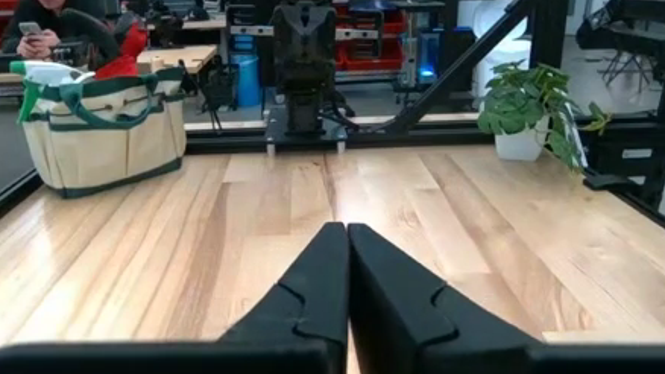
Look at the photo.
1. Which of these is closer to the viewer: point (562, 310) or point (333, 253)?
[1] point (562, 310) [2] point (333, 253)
[2]
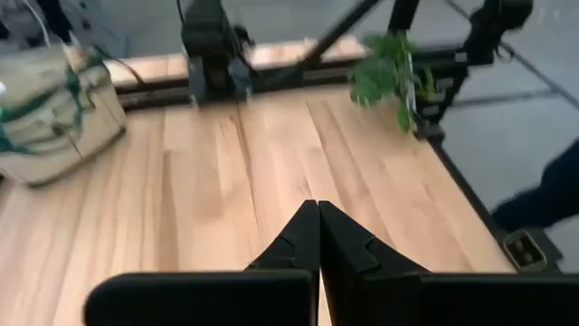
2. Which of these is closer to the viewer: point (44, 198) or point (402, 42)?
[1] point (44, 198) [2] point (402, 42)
[1]
